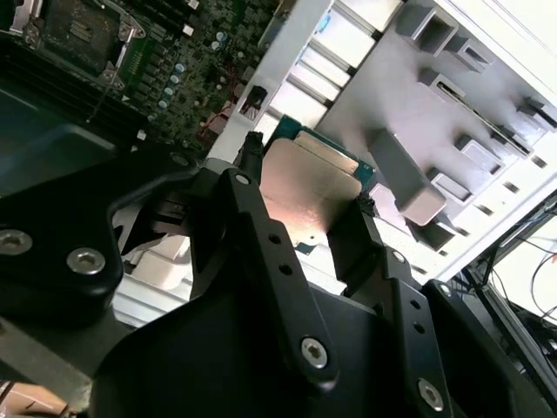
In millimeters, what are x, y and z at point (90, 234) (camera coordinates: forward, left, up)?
(68, 37, -5)

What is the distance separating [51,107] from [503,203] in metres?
0.534

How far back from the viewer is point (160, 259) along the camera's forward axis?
26.3 cm

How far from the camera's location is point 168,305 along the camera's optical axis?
0.529 metres

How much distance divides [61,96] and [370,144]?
0.327 metres

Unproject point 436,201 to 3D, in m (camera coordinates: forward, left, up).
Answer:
(0.263, -0.122, 0.004)

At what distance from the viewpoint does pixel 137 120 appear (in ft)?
1.169

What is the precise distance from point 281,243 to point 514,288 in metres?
1.778

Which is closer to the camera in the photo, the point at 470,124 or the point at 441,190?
the point at 470,124

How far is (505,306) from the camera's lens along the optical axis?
4.066 feet

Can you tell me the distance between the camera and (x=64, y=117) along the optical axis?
356 mm

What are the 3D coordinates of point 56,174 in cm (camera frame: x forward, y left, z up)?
(28.7, 18.5, 2.8)

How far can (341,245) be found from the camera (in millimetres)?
142

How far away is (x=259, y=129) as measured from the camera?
0.385 m

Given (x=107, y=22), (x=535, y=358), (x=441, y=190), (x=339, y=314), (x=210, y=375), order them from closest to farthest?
1. (x=210, y=375)
2. (x=339, y=314)
3. (x=107, y=22)
4. (x=441, y=190)
5. (x=535, y=358)

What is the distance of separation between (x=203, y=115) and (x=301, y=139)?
0.248 m

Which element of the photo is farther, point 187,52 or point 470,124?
point 470,124

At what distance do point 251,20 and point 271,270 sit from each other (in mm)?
300

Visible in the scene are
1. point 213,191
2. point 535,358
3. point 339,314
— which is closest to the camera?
point 339,314

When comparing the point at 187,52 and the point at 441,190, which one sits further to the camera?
the point at 441,190

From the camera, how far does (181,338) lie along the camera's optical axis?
61mm

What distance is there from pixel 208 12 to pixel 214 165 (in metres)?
0.248

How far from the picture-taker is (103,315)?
0.065 meters
